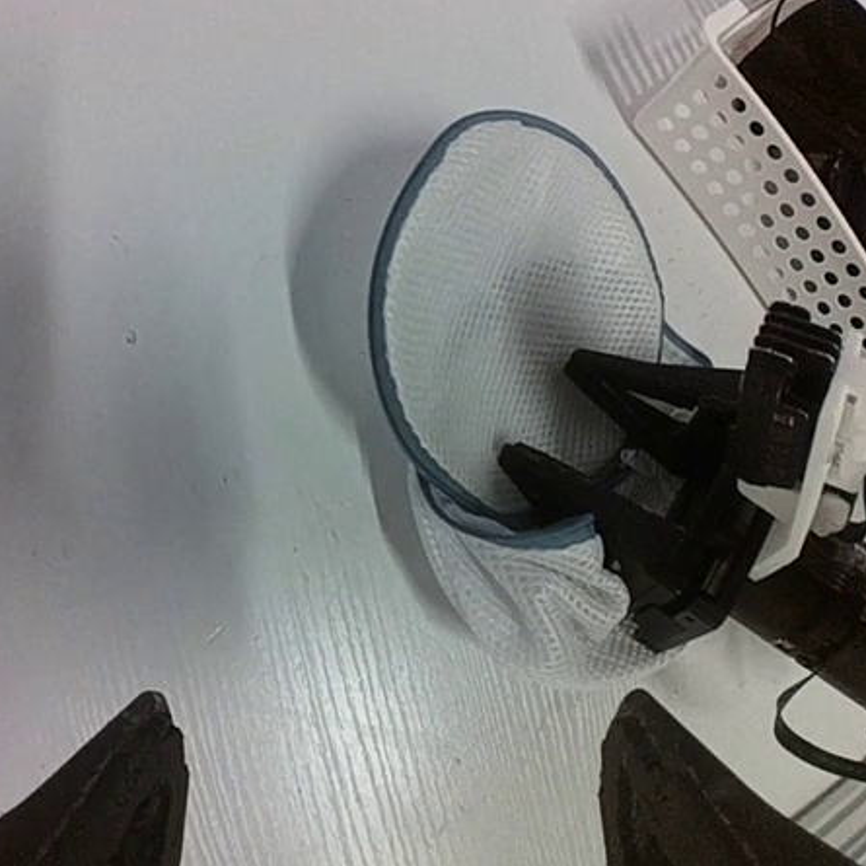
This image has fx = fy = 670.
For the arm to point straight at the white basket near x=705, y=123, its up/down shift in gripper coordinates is 83 mm up.
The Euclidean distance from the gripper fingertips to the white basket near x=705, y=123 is 325 mm.
